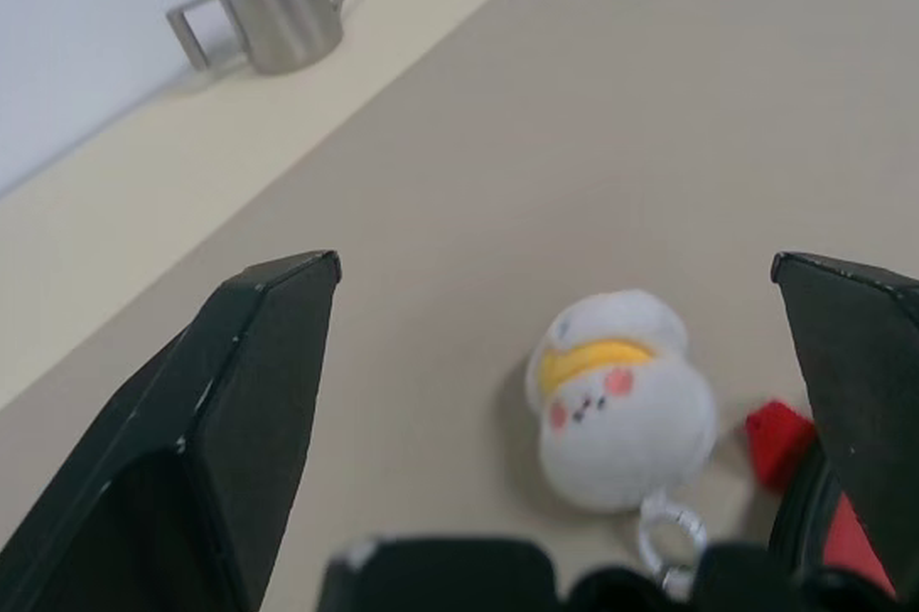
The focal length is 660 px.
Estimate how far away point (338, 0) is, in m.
0.57
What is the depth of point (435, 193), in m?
0.37
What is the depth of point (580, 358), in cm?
22.0
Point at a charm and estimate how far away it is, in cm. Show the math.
Position in the image: (621, 400)
Endpoints: (540, 463), (715, 426)
Apparent span = √((715 − 540)² + (463 − 426)²) = 179 px
Physical span ≈ 5.5 cm
Distance from the camera = focal length × physical span / apparent span = 660 × 5.5 / 179 = 20.3 cm
